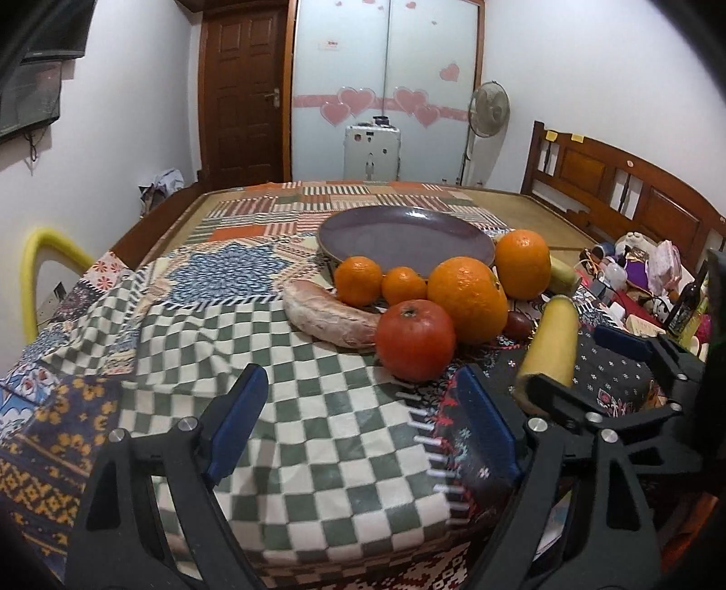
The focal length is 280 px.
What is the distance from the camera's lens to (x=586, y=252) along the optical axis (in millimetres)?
797

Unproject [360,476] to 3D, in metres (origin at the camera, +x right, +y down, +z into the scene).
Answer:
(-0.002, 0.089, 0.113)

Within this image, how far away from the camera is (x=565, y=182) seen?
1171 mm

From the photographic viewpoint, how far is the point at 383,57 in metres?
1.532

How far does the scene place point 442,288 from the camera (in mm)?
172

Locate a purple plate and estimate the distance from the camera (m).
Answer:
(404, 236), 0.324 m

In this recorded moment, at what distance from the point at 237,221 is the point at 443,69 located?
2.019 m

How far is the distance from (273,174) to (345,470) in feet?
9.054

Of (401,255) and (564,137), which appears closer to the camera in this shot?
(401,255)

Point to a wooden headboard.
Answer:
(626, 209)

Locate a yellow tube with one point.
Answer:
[29,276]

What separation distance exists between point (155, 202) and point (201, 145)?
1.134m

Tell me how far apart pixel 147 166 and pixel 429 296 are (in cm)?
213.5

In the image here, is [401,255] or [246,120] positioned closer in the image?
[401,255]

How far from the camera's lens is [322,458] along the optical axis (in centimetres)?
12.0

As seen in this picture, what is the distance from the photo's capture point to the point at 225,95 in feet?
6.122

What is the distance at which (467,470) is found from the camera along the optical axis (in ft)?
0.376

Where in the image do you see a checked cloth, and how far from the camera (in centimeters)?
(317, 431), 13.4 centimeters

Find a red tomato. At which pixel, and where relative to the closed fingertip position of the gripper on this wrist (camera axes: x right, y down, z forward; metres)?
(415, 338), offset (0.027, -0.011, 0.013)

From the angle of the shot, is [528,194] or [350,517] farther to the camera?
[528,194]

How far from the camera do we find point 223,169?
2.293m

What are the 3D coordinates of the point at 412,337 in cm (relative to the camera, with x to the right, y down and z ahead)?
(2.5, 2.4, 14.4)

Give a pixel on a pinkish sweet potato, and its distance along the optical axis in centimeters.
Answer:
(326, 316), 18.2 centimeters
